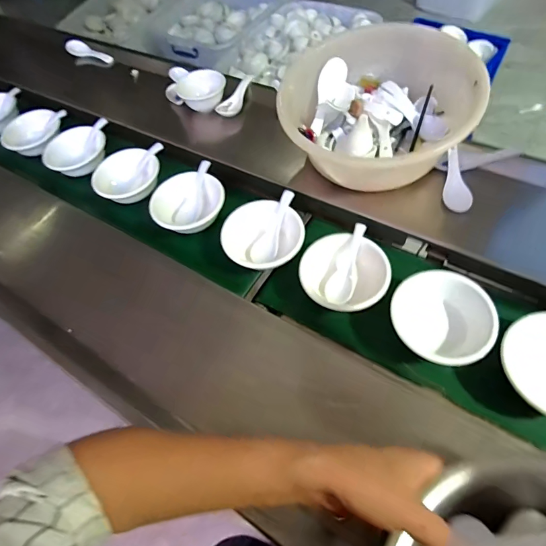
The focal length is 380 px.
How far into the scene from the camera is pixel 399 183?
0.533 meters

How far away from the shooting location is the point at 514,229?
1.858 feet

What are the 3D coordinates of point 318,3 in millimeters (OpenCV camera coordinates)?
(216, -1280, 1809)

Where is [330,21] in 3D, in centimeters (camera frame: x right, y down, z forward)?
(26.3, -115.0, 173.9)

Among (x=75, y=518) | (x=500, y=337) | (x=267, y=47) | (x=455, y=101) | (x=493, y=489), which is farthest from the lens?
(x=267, y=47)

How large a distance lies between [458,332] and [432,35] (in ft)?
1.399

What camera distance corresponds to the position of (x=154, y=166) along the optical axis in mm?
665

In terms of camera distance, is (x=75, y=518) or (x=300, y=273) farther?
(x=300, y=273)

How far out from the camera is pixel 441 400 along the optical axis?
432 mm

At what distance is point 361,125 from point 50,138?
583mm

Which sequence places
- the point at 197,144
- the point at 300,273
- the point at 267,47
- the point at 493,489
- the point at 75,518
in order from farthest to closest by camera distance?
the point at 267,47, the point at 197,144, the point at 300,273, the point at 493,489, the point at 75,518

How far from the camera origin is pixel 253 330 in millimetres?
475

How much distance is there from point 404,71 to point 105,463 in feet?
2.103

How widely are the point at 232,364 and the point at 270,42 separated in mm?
1680

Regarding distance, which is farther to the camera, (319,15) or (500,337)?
(319,15)

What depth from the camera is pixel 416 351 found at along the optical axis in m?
0.430

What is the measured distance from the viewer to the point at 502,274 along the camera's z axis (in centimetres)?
49.6

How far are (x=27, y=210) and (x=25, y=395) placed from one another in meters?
0.709

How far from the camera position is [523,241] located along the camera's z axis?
55.6cm

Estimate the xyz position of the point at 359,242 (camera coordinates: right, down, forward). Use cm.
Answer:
(11.5, -4.1, 50.6)

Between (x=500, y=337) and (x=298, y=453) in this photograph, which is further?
(x=500, y=337)

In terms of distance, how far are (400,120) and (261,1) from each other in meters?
2.018

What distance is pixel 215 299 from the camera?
1.628ft
